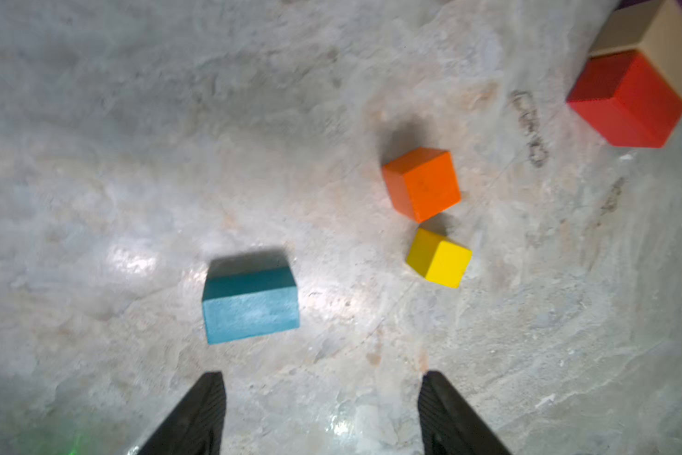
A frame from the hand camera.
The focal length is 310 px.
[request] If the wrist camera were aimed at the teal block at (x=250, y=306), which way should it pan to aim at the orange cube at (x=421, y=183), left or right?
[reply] right
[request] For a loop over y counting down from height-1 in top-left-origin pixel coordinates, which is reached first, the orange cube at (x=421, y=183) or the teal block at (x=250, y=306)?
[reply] the teal block
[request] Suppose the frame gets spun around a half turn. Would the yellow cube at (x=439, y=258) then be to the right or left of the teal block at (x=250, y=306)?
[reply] left
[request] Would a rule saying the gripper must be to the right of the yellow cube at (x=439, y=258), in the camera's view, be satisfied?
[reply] no
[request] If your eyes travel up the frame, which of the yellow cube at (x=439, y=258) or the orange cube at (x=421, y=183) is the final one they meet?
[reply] the orange cube
